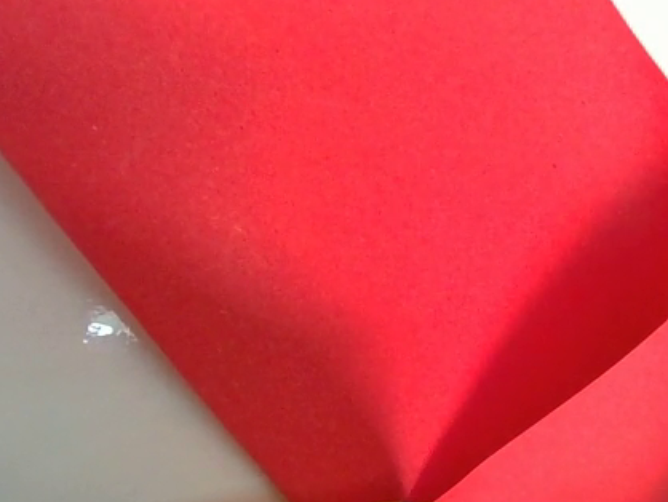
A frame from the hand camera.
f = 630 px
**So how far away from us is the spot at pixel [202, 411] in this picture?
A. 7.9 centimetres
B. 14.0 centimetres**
A.

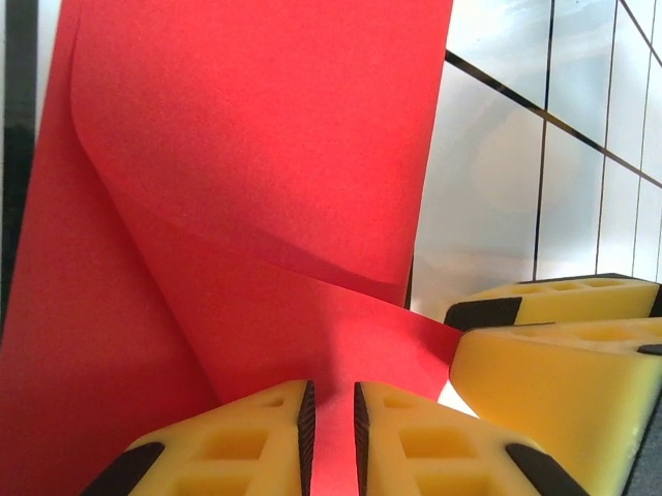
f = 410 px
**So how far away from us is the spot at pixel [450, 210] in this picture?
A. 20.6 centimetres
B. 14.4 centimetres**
B.

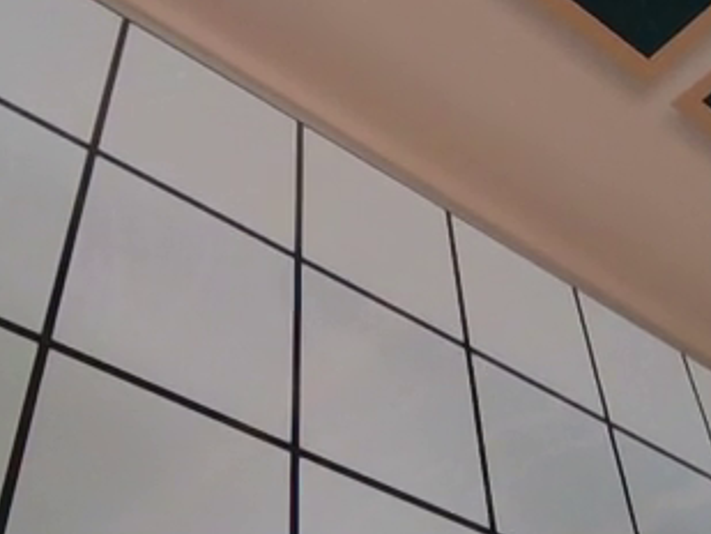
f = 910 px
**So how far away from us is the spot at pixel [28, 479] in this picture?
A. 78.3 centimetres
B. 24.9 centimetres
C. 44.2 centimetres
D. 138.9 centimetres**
B.

